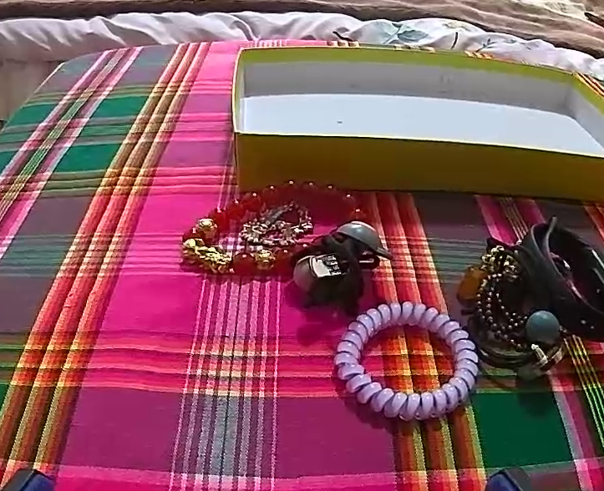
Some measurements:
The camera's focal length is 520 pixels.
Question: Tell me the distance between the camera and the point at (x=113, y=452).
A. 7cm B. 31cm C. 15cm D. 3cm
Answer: C

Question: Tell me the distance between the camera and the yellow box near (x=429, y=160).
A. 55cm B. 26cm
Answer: B

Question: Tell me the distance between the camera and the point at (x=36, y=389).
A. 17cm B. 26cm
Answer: A

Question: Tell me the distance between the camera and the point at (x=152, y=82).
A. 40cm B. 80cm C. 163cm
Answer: A

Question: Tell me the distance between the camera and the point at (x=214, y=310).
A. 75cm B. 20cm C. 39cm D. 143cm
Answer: B

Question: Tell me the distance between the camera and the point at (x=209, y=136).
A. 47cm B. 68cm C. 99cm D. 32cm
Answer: D

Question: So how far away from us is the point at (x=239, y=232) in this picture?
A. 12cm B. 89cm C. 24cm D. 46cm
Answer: C

